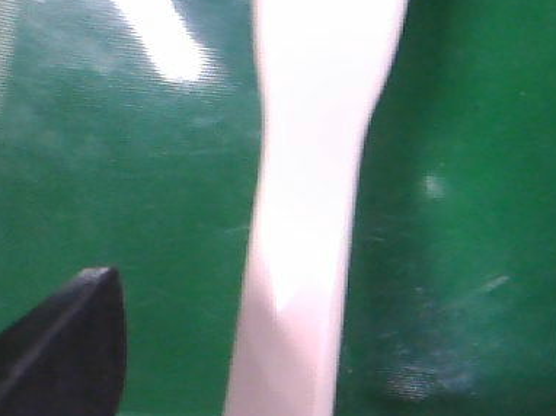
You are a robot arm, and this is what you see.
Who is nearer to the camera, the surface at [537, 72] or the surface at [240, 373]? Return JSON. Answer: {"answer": "surface at [240, 373]"}
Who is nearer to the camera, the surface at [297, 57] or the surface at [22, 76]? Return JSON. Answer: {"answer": "surface at [297, 57]"}
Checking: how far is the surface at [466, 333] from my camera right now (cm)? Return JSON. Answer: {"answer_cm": 24.0}
